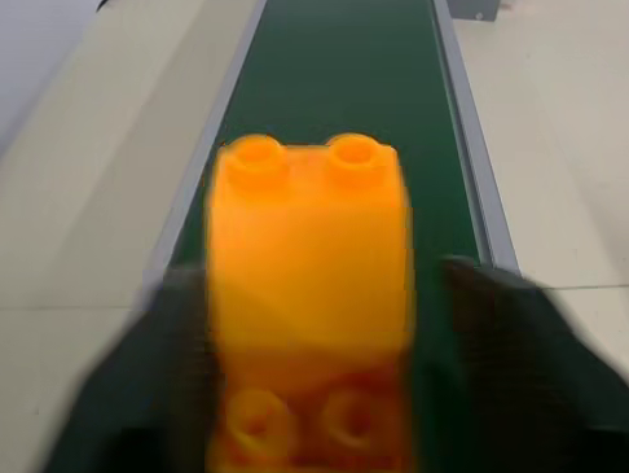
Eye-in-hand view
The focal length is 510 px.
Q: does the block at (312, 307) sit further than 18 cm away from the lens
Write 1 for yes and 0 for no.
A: 0
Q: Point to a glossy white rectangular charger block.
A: Not in the image.
